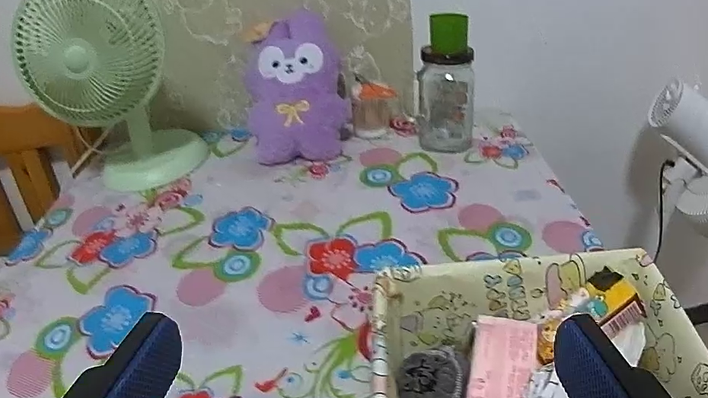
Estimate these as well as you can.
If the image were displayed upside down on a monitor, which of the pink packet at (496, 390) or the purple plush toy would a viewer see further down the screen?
the purple plush toy
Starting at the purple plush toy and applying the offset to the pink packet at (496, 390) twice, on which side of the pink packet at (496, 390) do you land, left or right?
right
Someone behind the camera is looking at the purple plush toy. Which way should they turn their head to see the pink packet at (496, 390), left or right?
right
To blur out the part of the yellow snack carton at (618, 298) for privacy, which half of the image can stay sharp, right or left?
left
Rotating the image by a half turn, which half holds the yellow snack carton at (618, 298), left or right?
left
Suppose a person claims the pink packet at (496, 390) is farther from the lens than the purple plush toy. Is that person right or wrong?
wrong
